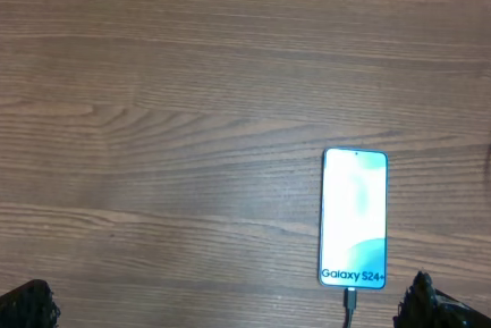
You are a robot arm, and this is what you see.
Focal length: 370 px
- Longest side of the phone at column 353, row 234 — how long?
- 15.7 cm
